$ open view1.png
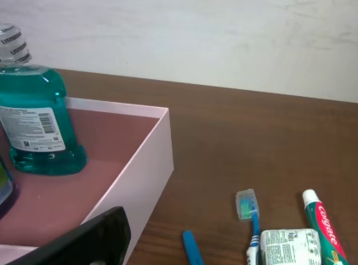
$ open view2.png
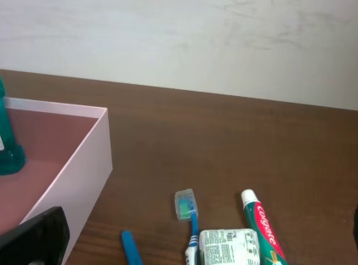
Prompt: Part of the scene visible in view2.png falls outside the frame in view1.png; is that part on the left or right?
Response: right

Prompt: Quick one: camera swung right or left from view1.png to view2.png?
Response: right

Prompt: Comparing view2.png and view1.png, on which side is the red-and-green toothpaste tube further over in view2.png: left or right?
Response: left

